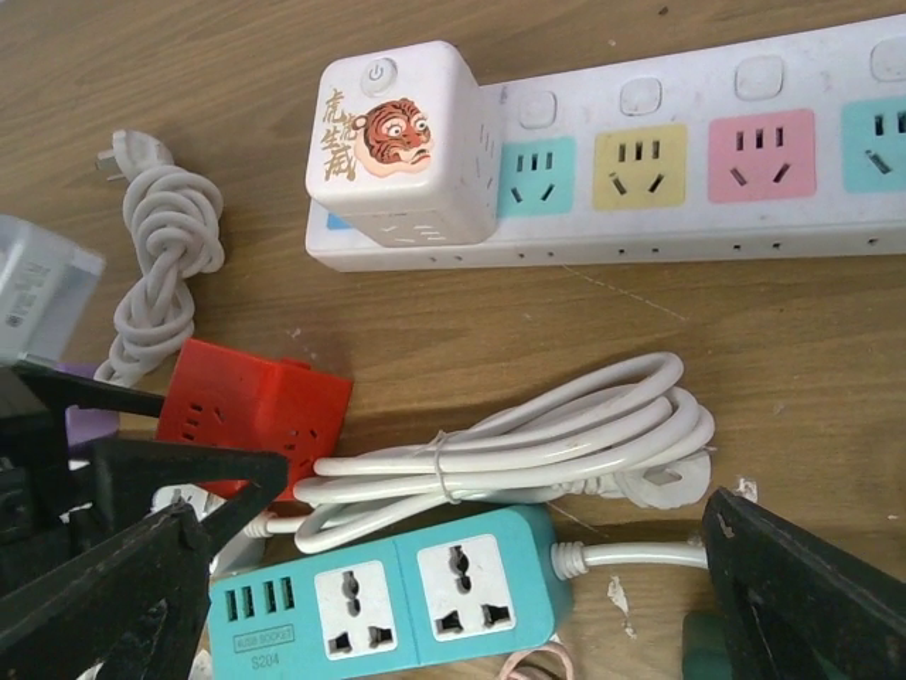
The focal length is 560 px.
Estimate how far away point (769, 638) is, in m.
0.08
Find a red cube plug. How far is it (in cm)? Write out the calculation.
Position in the image: (237, 400)
Endpoints: (169, 387), (333, 447)
Size in the image = sqrt((333 - 169)**2 + (447 - 387)**2) = 175 px
True size ~ 7.7 cm
Depth = focal length * true size / size in the image = 560 * 7.7 / 175 = 24.6 cm
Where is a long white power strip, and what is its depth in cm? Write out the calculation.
Position in the image: (658, 180)
Endpoints: (603, 67), (611, 263)
Size in the image = sqrt((611 - 603)**2 + (263 - 67)**2) = 196 px
True size ~ 8.0 cm
Depth = focal length * true size / size in the image = 560 * 8.0 / 196 = 22.9 cm
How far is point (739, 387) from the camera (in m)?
0.21
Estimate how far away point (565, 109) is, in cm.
22.9
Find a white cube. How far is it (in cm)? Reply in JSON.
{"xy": [404, 156], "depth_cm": 18.4}
